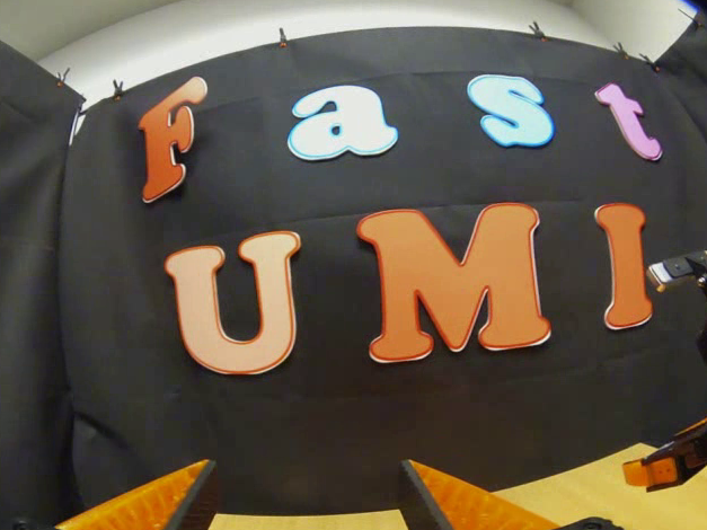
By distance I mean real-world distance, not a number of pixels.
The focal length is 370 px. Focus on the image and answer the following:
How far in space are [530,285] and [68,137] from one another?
4.484ft

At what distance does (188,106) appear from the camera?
2.708ft

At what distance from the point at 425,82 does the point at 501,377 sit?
0.83m

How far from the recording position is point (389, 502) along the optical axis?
648 mm

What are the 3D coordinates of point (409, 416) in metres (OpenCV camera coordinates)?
(0.127, 0.354, 0.688)

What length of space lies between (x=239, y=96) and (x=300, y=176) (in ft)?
1.17

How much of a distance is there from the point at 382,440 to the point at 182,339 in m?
0.52

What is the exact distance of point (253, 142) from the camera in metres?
0.82

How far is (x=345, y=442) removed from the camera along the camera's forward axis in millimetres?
676

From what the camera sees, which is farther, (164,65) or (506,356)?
(164,65)

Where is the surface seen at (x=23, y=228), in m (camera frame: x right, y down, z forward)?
(-0.791, -0.141, 0.602)

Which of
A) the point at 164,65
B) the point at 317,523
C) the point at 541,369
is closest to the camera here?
the point at 317,523

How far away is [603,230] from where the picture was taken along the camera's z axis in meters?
0.77

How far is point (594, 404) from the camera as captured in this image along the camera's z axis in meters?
0.69

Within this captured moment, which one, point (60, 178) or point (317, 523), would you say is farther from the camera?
point (60, 178)

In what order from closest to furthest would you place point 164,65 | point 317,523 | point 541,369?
1. point 317,523
2. point 541,369
3. point 164,65

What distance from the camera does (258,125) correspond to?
0.83 m

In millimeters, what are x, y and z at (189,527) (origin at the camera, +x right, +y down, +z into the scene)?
(-54, 102, 83)

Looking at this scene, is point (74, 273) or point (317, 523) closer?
point (317, 523)

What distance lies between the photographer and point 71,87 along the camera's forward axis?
0.82 m

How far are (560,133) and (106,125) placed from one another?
1.31m

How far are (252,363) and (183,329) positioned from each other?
0.18 metres

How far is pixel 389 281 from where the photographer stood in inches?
28.70
